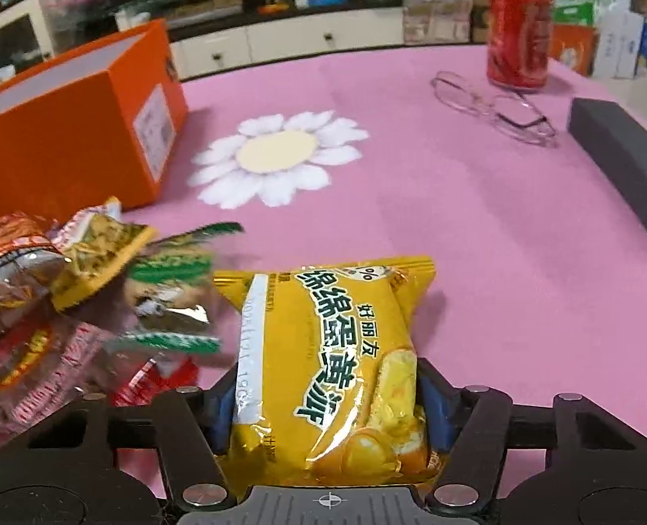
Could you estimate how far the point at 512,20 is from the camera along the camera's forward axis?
31.4 cm

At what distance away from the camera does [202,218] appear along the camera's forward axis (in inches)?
10.23

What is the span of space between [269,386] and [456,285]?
11.5cm

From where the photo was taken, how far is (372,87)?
385 millimetres

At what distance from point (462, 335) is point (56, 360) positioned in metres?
0.176

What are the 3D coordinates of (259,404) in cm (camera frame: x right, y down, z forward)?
(-1.8, 3.9, 11.2)

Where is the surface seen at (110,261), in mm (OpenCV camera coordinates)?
(-108, -1, 198)

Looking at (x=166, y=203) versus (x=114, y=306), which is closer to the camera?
(x=114, y=306)

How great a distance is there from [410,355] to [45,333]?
0.538 ft

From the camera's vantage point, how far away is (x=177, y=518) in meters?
0.054

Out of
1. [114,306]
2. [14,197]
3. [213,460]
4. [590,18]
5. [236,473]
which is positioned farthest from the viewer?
[590,18]

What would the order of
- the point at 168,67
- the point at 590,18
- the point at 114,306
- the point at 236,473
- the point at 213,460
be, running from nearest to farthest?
1. the point at 213,460
2. the point at 236,473
3. the point at 114,306
4. the point at 168,67
5. the point at 590,18

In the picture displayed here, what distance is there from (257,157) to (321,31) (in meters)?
1.273

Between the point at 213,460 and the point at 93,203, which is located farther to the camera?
the point at 93,203

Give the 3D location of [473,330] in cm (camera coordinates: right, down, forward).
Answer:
(6.5, 3.0, 17.6)

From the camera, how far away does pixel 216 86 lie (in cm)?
44.5

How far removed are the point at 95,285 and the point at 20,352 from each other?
0.170 ft

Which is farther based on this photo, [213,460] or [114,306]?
[114,306]

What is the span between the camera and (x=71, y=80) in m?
0.335

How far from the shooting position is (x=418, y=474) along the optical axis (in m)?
0.107

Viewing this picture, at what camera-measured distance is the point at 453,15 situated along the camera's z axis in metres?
1.313

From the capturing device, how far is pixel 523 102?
337 millimetres

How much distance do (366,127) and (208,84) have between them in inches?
9.32
